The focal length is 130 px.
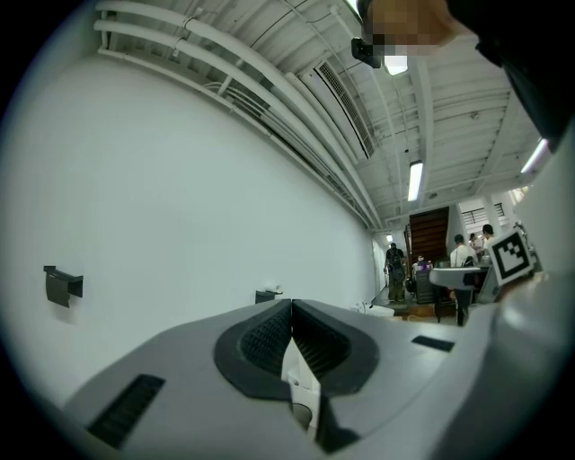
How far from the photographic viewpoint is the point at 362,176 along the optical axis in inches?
93.06

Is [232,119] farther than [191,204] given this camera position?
Yes

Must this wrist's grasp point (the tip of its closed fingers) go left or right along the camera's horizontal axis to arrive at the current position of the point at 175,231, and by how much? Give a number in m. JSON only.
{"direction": "left", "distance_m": 0.597}

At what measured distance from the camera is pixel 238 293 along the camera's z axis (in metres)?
0.767

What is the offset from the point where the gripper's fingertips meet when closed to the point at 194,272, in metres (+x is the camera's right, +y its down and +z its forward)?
(-0.503, 0.176, 0.504)

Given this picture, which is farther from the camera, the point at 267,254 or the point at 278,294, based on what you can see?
the point at 267,254

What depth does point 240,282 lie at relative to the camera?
796 millimetres

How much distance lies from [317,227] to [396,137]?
1.791m

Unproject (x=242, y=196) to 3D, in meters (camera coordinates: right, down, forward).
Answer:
(-0.342, -0.243, 0.956)

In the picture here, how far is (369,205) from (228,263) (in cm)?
296.6

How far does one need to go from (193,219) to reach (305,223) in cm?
109.4

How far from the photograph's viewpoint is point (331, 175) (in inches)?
79.52

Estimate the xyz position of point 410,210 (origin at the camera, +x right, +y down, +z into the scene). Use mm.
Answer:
(3809, -582, 3399)

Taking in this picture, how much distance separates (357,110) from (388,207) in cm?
328.7

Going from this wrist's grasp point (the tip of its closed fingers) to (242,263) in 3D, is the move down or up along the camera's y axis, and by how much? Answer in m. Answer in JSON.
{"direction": "down", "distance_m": 0.170}

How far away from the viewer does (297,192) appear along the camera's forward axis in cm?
154.0

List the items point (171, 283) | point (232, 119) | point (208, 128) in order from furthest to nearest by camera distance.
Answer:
point (232, 119) → point (208, 128) → point (171, 283)

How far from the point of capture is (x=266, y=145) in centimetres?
131.2

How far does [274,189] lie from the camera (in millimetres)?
1244

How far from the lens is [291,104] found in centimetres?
100.3

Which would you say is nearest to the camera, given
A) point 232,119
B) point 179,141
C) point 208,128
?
point 179,141

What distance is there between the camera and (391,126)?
3.682 ft

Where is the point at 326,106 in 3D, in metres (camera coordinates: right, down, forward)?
(0.387, -1.254, 1.076)

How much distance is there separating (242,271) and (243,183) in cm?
65.3

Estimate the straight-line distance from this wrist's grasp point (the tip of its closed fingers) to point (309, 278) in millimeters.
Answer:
1319

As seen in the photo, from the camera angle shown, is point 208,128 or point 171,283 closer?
point 171,283

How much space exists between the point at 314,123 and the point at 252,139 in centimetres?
63.1
